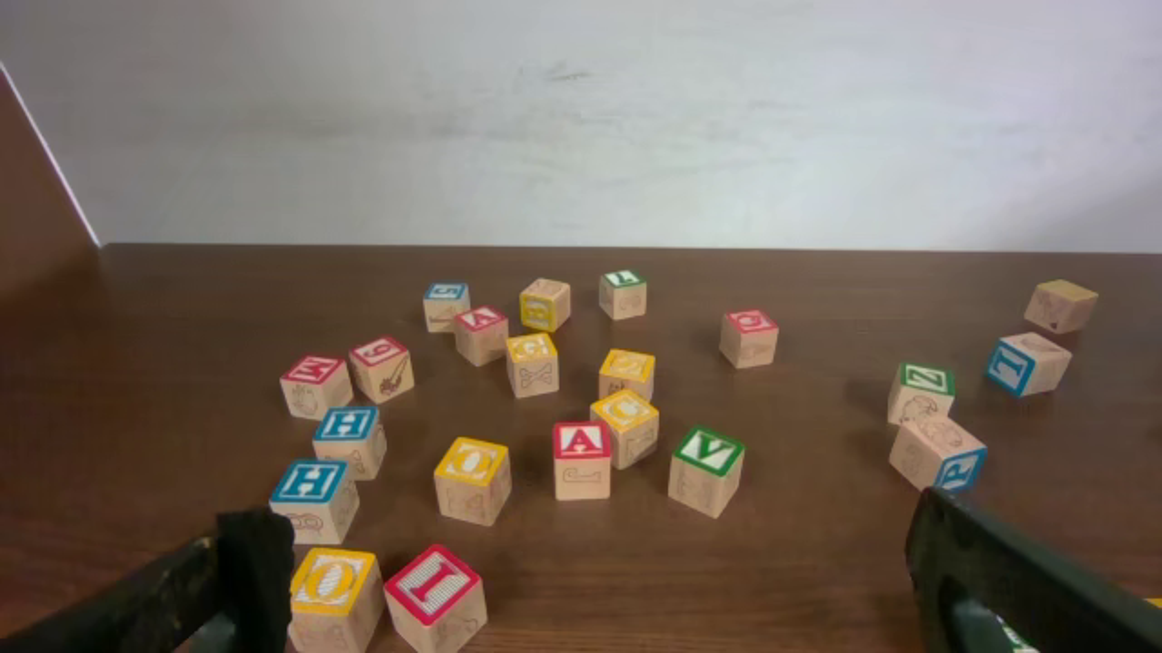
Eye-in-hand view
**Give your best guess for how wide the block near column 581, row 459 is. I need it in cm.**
2.9 centimetres.

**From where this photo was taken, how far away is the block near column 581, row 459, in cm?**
30.9 centimetres.

